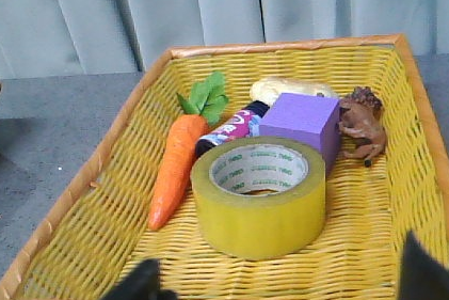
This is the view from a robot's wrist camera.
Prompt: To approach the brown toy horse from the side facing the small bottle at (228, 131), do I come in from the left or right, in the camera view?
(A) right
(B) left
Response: B

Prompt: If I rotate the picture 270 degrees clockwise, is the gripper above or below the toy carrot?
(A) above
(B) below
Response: A

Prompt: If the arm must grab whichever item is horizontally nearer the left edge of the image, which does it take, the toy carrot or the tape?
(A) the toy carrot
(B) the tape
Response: A

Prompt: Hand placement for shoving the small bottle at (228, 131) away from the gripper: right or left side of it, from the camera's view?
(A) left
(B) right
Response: B

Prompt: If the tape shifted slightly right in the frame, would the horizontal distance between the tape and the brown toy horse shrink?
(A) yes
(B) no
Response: A

